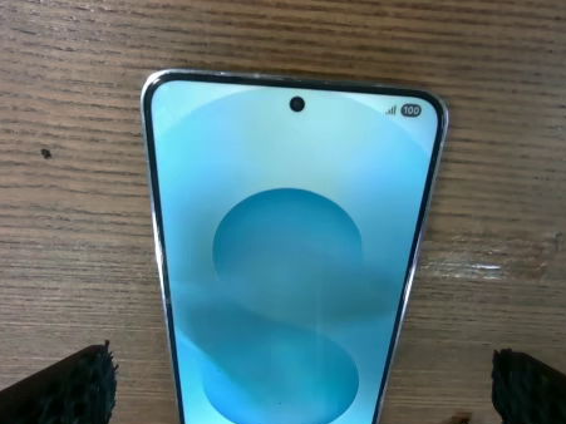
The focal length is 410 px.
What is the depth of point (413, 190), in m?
0.103
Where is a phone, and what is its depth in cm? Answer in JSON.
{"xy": [293, 161], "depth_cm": 9.9}
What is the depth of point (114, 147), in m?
0.104
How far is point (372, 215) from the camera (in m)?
0.106
